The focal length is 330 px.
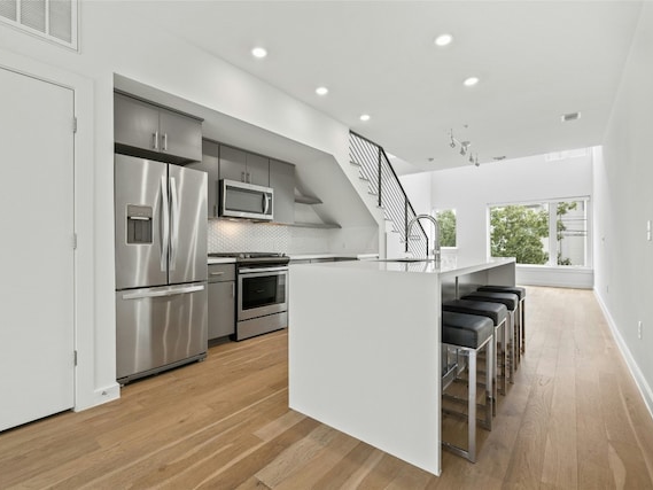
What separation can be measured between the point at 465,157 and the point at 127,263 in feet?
19.5

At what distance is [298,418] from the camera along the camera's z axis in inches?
80.8

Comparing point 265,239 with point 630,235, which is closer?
point 630,235

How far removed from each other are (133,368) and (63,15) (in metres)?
2.43

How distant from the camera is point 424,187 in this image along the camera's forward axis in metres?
9.78

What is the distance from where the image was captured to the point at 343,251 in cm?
582

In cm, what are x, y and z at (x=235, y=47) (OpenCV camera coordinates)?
(-76, -166, 279)

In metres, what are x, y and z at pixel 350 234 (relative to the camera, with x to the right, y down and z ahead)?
(0.40, -0.18, 5.72)

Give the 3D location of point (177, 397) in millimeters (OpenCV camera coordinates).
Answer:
(-1047, 1069, 2307)

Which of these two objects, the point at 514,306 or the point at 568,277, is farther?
the point at 568,277

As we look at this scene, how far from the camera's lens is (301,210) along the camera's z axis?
553 cm

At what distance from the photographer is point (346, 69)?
10.4 feet

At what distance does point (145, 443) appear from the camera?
5.80 ft

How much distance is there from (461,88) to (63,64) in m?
3.48

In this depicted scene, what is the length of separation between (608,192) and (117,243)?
582cm

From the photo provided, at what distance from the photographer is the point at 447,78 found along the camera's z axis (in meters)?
3.36

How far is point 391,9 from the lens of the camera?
236 cm

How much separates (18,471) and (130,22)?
9.14 feet

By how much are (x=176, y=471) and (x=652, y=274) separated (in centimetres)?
292

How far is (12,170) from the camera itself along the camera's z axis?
1.85 meters

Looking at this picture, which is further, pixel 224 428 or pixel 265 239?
pixel 265 239

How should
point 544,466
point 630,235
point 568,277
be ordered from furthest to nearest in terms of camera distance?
1. point 568,277
2. point 630,235
3. point 544,466

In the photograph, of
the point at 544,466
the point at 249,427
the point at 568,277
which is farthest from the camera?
the point at 568,277
